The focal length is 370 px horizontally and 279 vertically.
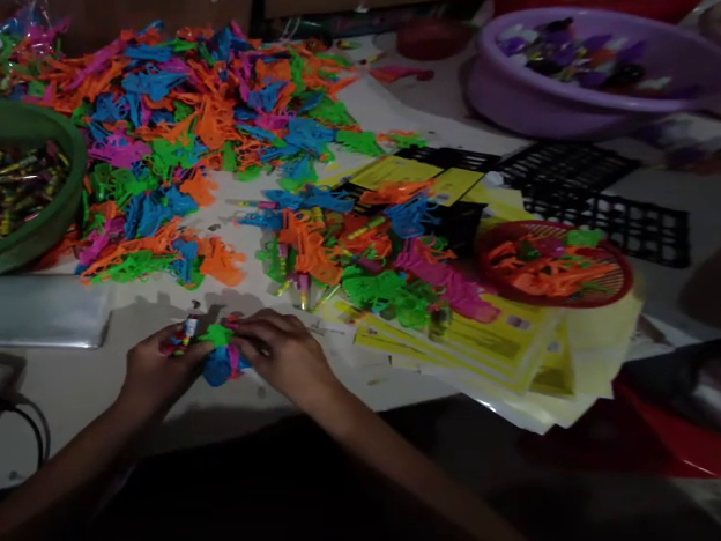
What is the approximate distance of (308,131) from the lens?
572 millimetres

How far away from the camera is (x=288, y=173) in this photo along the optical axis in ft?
1.832

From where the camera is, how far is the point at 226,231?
482mm

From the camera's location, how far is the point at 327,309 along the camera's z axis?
46.2 centimetres

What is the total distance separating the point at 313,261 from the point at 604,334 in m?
0.321

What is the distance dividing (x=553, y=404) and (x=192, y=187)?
522 mm

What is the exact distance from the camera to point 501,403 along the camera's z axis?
1.530ft

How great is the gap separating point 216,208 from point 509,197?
40.6 cm

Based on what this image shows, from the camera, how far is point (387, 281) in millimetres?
455

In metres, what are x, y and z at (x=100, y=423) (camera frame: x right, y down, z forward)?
(-0.211, 0.178, 0.267)

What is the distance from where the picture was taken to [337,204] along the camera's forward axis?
51.9cm

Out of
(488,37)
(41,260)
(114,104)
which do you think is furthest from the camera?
(488,37)

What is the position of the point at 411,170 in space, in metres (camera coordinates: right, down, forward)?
(0.067, -0.190, 0.593)

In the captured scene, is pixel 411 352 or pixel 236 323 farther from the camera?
pixel 411 352

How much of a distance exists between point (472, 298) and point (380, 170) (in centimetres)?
26.4

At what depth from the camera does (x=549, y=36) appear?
755mm

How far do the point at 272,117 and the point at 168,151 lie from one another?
0.200m

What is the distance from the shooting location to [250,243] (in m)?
0.481

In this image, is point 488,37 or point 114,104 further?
point 488,37

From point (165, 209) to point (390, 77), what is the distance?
1.965 ft

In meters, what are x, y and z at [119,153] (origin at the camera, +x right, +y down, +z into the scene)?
(-0.307, -0.212, 0.409)

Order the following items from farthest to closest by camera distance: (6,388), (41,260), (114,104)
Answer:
(114,104)
(41,260)
(6,388)

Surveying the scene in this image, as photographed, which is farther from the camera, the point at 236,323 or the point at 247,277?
the point at 247,277
